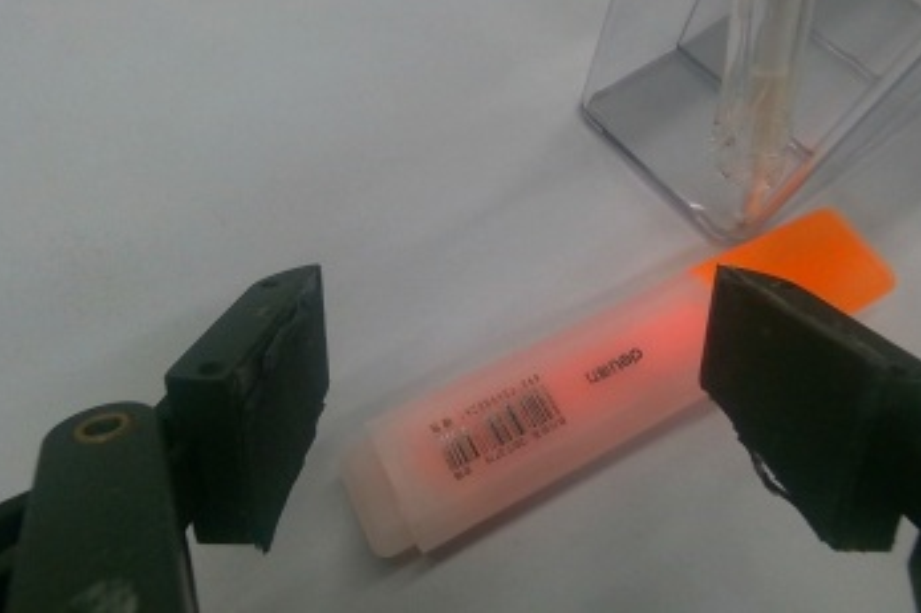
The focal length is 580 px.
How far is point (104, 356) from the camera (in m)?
0.124
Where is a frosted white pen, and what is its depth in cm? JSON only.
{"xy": [771, 11], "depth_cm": 9.9}
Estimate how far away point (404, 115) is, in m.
0.159
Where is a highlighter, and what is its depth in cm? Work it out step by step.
Location: (463, 452)
Opposite edges: (586, 321), (641, 430)
Apparent size = √((641 - 586)² + (430 - 321)²) = 122 px
Physical size ≈ 2.3 cm
Depth = focal length × physical size / apparent size = 580 × 2.3 / 122 = 10.9 cm
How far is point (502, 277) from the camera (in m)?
0.137
